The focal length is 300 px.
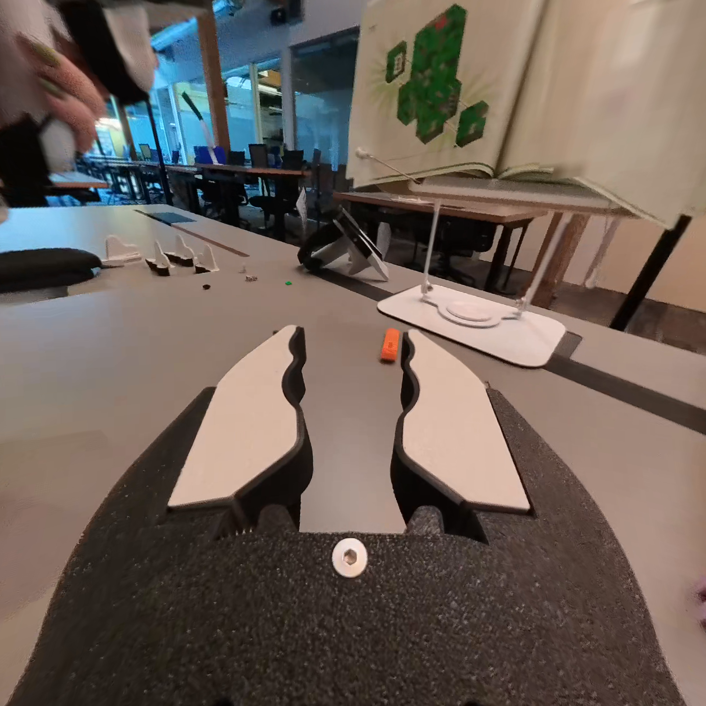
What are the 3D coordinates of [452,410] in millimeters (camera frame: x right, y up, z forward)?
(28, -16, 84)

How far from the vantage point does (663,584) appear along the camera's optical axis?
152 millimetres

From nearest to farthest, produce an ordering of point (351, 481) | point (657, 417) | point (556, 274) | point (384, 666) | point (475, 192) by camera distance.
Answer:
point (384, 666), point (351, 481), point (657, 417), point (475, 192), point (556, 274)

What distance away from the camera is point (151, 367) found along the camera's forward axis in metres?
0.282

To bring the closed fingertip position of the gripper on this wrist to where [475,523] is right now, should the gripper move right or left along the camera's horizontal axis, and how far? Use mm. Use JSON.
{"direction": "right", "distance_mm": 24}

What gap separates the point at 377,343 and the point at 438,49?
1.003ft

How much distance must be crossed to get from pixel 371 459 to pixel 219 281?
41.7 cm

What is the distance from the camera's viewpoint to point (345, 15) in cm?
381.5

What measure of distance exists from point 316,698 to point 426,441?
0.049 meters

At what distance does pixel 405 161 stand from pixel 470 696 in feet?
1.298

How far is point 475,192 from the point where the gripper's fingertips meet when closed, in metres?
0.278

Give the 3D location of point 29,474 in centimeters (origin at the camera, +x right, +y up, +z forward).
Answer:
(-19.9, -7.5, 18.3)

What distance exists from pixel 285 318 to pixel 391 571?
363mm

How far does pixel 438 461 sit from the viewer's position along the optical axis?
6.9cm

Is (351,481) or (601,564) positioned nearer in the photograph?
(601,564)

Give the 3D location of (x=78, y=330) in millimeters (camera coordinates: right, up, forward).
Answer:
(-306, 25, 330)

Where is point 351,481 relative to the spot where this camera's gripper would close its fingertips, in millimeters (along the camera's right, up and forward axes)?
(-1, -93, 49)

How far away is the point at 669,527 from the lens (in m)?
0.178

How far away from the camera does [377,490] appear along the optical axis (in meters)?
0.188

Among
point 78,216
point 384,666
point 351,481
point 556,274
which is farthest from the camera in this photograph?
point 556,274

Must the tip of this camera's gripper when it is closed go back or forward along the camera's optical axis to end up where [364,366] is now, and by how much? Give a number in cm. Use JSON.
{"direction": "forward", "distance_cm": 16.2}

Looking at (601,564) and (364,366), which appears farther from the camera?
(364,366)

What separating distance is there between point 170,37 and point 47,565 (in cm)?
774.9

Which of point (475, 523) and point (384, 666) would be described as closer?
point (384, 666)

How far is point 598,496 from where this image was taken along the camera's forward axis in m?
0.193

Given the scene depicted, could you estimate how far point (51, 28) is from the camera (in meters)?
0.163

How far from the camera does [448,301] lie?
45.0 centimetres
